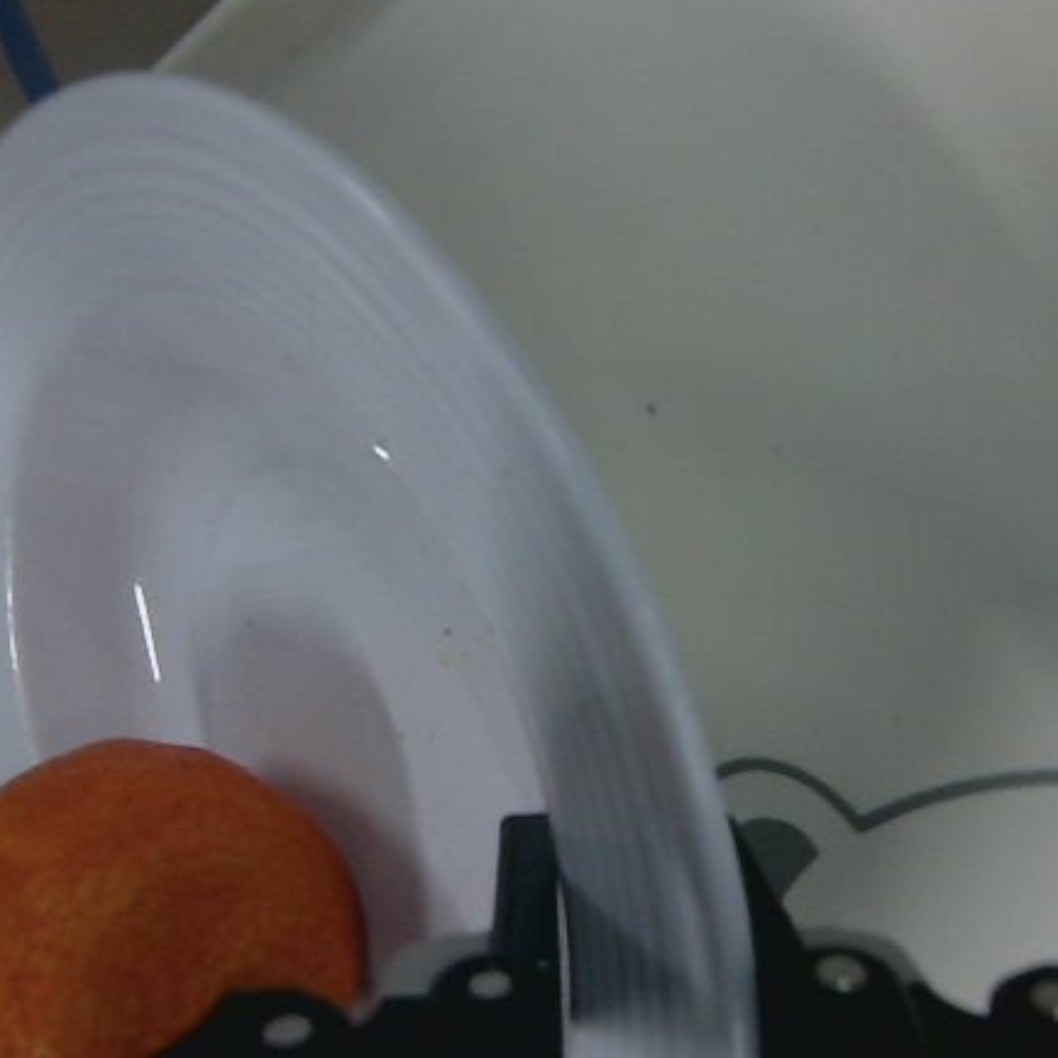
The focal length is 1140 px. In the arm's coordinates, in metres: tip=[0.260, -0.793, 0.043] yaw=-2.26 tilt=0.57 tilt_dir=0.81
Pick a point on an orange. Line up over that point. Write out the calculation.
Orange: pixel (133, 880)
Going straight down, the gripper lands at: (718, 810)
Offset right in the picture ~ -0.060 m
Offset up in the picture ~ 0.001 m
Picture right, in the arm's axes = (cos(yaw), sin(yaw)) = (cos(-2.26), sin(-2.26)) = (-0.636, -0.772)
Picture up, in the arm's axes = (-sin(yaw), cos(yaw)) = (0.772, -0.636)
Move = offset right * picture right + offset up * picture up = -0.060 * (-0.636, -0.772) + 0.001 * (0.772, -0.636) = (0.039, 0.046) m
New position = tip + move = (0.260, -0.793) + (0.039, 0.046) = (0.299, -0.747) m
Length of the move = sqrt(0.039**2 + 0.046**2) = 0.060 m
Lined up to begin with (within 0.02 m)? 0.060 >= 0.02, so no
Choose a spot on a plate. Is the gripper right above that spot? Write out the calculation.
Plate: pixel (265, 511)
Going straight down, the gripper lands at: (718, 810)
Offset right in the picture ~ -0.067 m
Offset up in the picture ~ 0.051 m
Picture right, in the arm's axes = (cos(yaw), sin(yaw)) = (cos(-2.26), sin(-2.26)) = (-0.636, -0.772)
Picture up, in the arm's axes = (-sin(yaw), cos(yaw)) = (0.772, -0.636)
Move = offset right * picture right + offset up * picture up = -0.067 * (-0.636, -0.772) + 0.051 * (0.772, -0.636) = (0.082, 0.019) m
New position = tip + move = (0.260, -0.793) + (0.082, 0.019) = (0.342, -0.774) m
Length of the move = sqrt(0.082**2 + 0.019**2) = 0.084 m
Lined up (within 0.02 m)? 0.084 >= 0.02, so no
